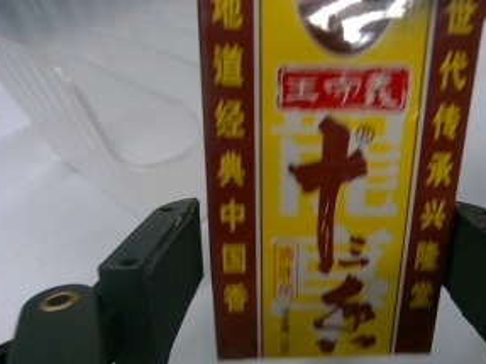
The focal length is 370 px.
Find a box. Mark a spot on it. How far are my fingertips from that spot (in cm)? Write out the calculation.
Where the fingertips would meet: pixel (317, 224), depth ≈ 11.2 cm
Box: pixel (337, 77), depth ≈ 6.8 cm
Ahead = object depth − fingertip depth = 6.8 − 11.2 = -4.4 cm
Right of the fingertips ≈ 0.0 cm
Down from the fingertips ≈ -3.0 cm
Straight-line distance = √(ahead² + right² + down²) = √((-4.4)² + 0.0² + (-3.0)²) = 5.3 cm
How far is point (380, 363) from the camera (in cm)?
14.2
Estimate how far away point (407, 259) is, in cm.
8.0
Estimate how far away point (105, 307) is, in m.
0.064
